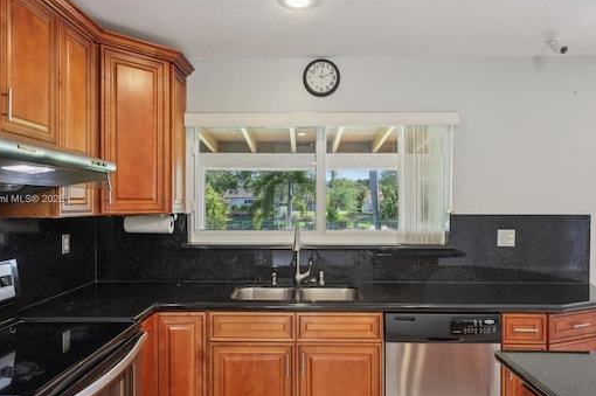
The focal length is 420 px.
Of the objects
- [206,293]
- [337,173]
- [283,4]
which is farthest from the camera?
[337,173]

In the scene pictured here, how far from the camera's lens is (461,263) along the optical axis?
9.03ft

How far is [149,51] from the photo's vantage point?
2296 mm

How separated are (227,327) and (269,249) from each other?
27.0 inches

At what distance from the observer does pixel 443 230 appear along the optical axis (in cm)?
270

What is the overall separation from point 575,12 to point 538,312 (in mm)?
1491

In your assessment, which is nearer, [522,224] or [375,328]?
[375,328]

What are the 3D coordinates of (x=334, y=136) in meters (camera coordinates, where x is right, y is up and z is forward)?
(0.25, 0.42, 2.82)

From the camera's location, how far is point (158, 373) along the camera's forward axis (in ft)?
7.02

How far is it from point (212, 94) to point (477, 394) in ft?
7.63

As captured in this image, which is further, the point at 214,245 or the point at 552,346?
the point at 214,245

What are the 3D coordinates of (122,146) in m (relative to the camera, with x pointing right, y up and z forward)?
(-0.95, 0.28, 2.24)

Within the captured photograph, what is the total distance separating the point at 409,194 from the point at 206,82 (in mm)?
1517

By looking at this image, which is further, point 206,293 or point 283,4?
point 206,293

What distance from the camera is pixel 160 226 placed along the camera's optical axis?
2553 mm

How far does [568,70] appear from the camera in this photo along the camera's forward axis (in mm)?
2753

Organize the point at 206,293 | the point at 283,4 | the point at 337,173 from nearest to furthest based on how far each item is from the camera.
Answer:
the point at 283,4 → the point at 206,293 → the point at 337,173

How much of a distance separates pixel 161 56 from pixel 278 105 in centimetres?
78

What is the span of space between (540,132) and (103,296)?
2870mm

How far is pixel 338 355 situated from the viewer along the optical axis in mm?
2162

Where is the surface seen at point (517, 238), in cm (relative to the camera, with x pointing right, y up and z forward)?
(142, -27, 275)

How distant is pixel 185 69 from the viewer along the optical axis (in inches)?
103

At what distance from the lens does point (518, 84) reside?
2755mm
